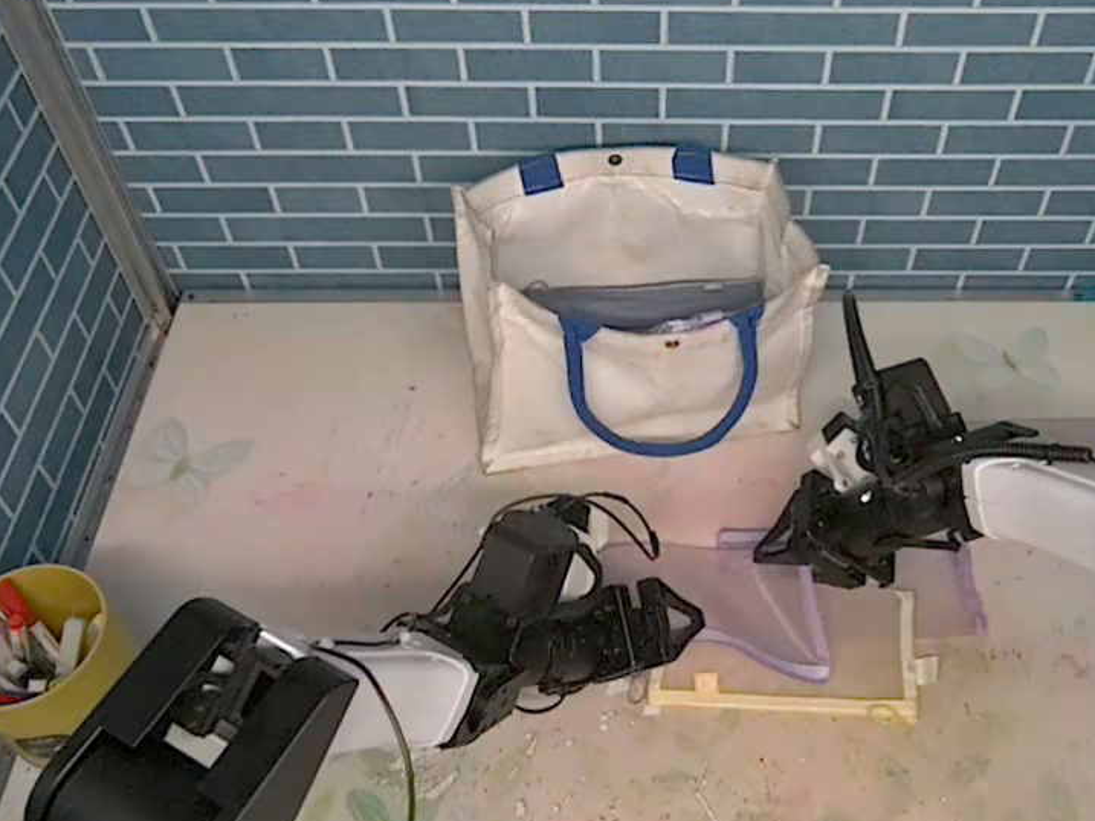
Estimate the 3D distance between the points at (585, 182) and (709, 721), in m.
0.501
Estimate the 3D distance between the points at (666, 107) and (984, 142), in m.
0.319
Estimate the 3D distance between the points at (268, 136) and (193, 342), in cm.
25.4
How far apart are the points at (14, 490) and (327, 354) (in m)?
0.319
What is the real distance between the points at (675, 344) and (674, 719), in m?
0.311
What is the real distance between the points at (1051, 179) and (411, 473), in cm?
70.9
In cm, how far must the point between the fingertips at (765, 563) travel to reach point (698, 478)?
12.9
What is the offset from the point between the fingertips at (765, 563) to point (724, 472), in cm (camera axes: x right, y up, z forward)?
-3.0, 7.3, 10.2
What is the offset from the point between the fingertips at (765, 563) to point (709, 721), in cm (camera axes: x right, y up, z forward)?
-5.2, -12.3, -5.1
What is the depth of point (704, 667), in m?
0.945
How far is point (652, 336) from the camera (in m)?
0.908
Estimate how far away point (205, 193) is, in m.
1.161
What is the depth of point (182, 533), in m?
1.046
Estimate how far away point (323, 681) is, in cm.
50.8
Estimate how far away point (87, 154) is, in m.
1.100
